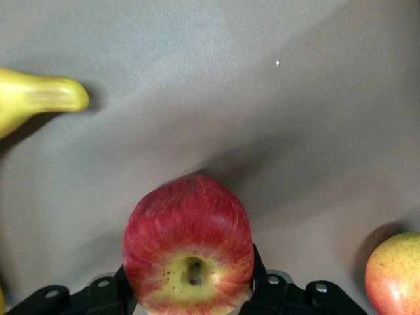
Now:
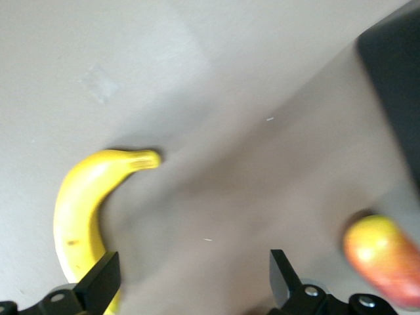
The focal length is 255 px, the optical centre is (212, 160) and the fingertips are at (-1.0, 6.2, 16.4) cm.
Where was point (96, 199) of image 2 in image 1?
out of view
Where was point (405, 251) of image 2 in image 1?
out of view
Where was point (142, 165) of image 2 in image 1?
[51, 100]
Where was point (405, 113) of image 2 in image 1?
out of view
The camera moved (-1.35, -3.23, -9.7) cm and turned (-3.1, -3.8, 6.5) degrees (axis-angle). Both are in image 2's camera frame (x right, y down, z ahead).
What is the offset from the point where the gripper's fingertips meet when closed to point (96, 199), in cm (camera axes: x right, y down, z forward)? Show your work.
In image 1: out of view, so can't triangulate
Depth by eye ≈ 23.2 cm
Right of the camera = (x - centre x) · depth / focal length = (96 - 212) · 23.2 / 255 = -10.6 cm
Down from the camera = (y - centre y) · depth / focal length = (199 - 160) · 23.2 / 255 = 3.5 cm
From the fingertips = (right, down, depth) - fingertips = (-10.6, 3.5, 23.2) - (-1.0, 6.2, 16.4) = (-9.6, -2.7, 6.8) cm
Between the fingers? no
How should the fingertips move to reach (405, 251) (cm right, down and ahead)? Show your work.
In image 1: out of view, so can't triangulate
Depth by eye ≈ 24.0 cm
Right of the camera ≈ 18.4 cm
Down from the camera ≈ 8.6 cm
From the fingertips = (right, down, depth) - fingertips = (18.4, 8.6, 24.0) - (-1.0, 6.2, 16.4) = (19.4, 2.4, 7.6) cm
Between the fingers? no
